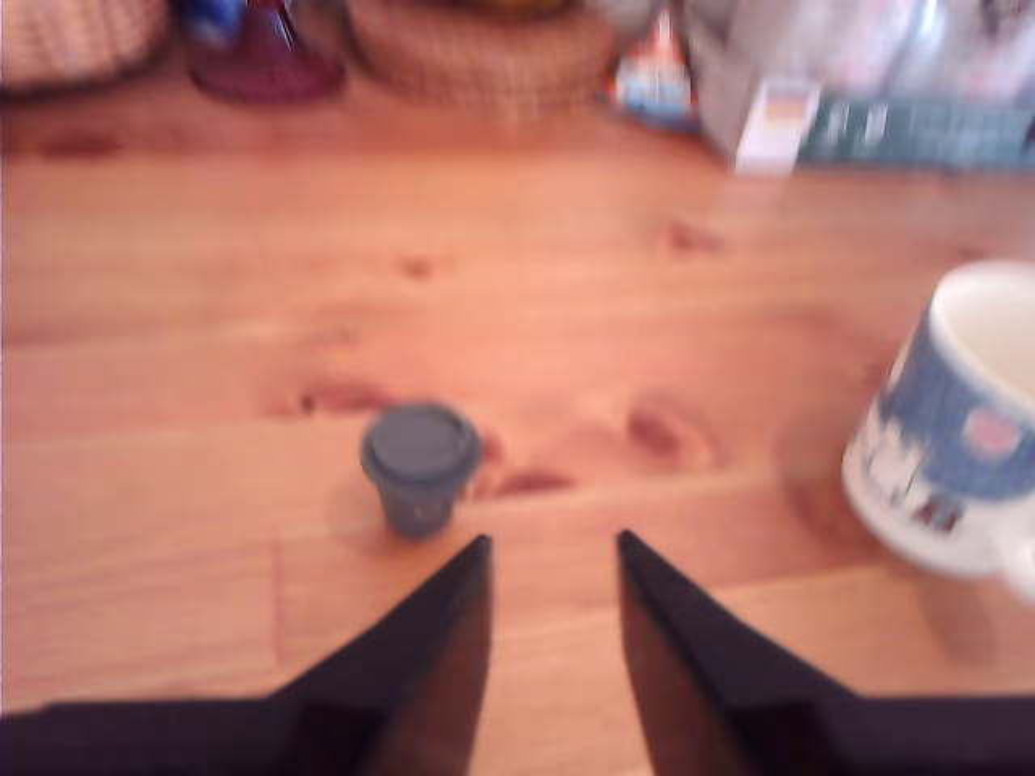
The estimated width of the capsule is 33 millimeters.
In this image, the depth of the cup is roughly 227 millimeters.
